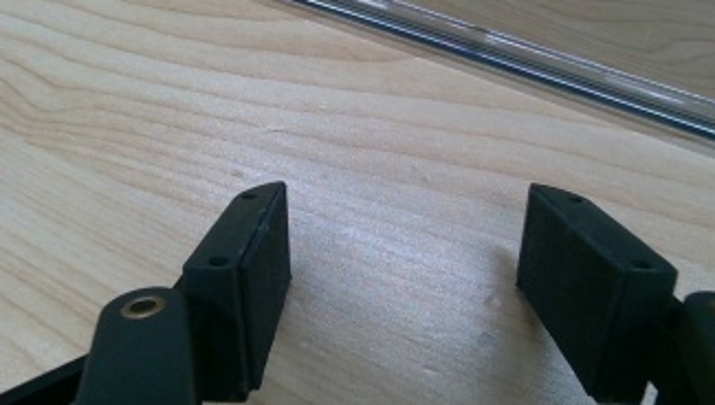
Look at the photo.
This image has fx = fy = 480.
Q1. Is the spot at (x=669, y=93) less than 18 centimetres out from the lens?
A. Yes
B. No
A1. A. Yes

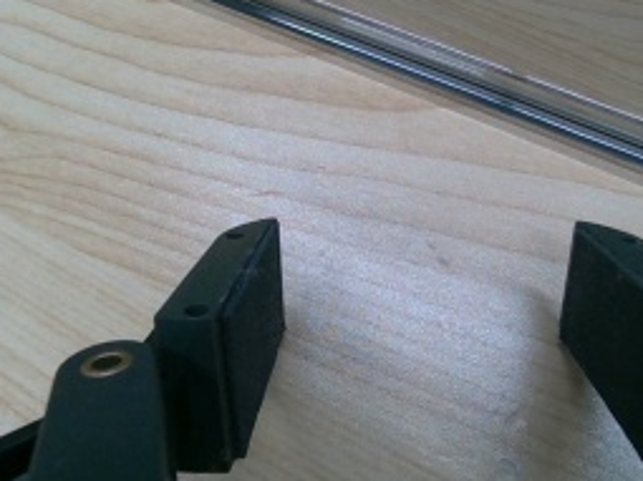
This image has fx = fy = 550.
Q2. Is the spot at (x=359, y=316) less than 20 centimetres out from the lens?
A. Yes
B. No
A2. A. Yes

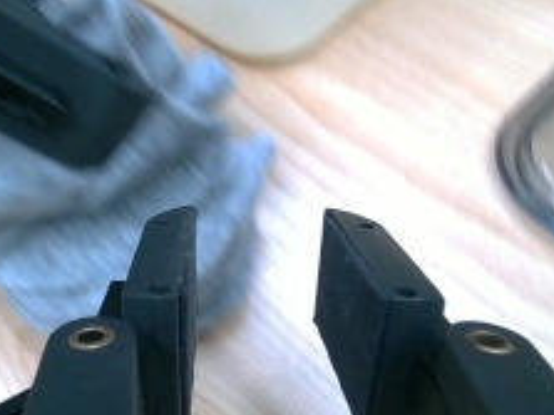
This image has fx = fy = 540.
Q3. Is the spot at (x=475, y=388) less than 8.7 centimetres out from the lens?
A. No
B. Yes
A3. B. Yes

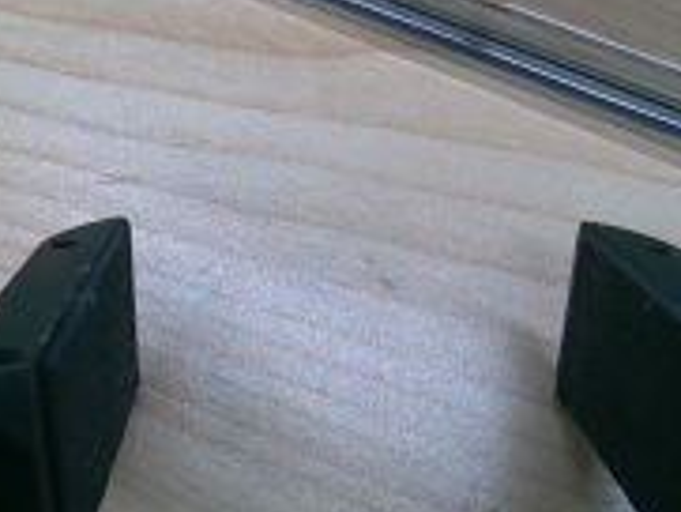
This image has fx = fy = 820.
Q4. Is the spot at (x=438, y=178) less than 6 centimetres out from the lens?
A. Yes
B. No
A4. B. No

